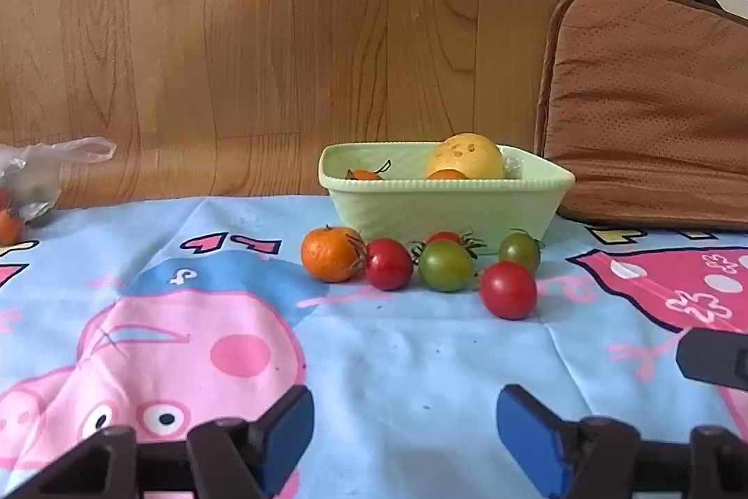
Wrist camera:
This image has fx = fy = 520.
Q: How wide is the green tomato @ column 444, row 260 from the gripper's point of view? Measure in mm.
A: around 31 mm
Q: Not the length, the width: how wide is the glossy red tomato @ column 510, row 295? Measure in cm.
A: around 3.0 cm
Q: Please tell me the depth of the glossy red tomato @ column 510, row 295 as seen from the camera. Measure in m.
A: around 0.256 m
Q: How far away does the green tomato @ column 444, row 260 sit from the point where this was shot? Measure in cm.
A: around 28.4 cm
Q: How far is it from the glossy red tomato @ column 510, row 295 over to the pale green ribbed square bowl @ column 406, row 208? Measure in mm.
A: around 93 mm
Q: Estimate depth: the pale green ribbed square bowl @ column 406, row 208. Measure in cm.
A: around 31.3 cm
